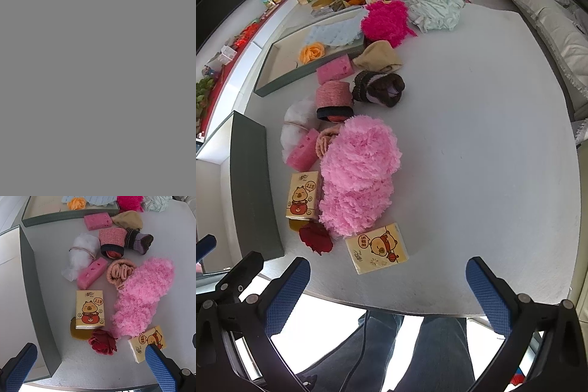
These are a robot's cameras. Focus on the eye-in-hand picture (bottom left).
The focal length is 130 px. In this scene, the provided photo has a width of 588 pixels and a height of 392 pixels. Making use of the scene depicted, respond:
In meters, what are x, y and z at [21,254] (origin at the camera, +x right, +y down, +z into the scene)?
(-0.132, -0.073, 0.194)

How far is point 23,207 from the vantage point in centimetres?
38.6

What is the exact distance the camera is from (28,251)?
256 mm

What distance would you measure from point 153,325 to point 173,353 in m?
0.101

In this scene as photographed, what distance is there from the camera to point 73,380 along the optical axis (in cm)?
23.3

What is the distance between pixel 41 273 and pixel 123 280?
0.199m

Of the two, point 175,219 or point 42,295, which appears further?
point 175,219

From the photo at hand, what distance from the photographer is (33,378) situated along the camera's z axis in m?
0.138

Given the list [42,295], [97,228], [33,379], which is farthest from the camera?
[97,228]

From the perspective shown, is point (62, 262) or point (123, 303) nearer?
point (123, 303)

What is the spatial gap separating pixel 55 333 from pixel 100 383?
14.9cm

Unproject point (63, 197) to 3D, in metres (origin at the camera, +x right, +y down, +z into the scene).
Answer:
(-0.119, -0.364, 0.372)

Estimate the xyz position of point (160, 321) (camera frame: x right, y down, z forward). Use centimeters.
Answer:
(16.1, 6.7, 30.3)

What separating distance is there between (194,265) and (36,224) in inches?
22.22

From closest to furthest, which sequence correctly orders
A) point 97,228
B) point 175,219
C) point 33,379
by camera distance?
point 33,379, point 97,228, point 175,219

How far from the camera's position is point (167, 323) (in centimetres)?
30.4

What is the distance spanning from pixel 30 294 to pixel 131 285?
0.578 ft

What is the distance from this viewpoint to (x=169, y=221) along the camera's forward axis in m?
0.414

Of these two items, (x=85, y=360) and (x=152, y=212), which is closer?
(x=85, y=360)

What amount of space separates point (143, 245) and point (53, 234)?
0.833 ft

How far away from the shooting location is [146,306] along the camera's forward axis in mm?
239

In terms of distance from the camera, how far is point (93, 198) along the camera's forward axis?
372mm

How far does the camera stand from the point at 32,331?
0.251 metres
